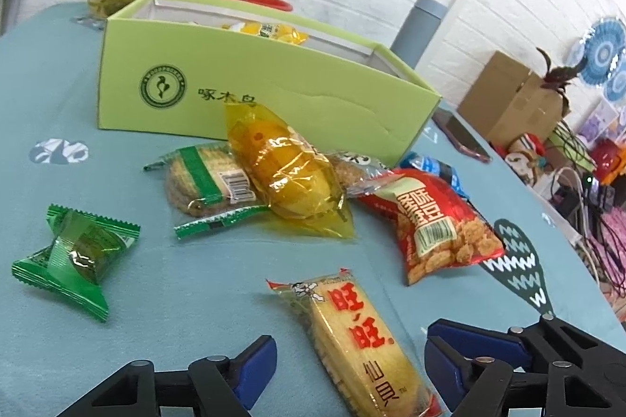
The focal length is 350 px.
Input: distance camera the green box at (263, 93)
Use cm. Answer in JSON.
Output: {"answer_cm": 23.6}
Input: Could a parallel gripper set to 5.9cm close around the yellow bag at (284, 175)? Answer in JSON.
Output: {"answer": true}
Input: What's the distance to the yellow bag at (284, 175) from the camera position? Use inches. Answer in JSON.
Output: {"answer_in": 8.0}
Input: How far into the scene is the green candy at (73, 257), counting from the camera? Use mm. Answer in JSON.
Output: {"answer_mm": 113}
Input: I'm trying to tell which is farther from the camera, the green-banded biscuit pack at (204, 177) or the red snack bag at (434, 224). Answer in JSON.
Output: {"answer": "red snack bag"}
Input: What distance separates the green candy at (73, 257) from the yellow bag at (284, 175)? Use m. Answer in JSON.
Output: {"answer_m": 0.129}
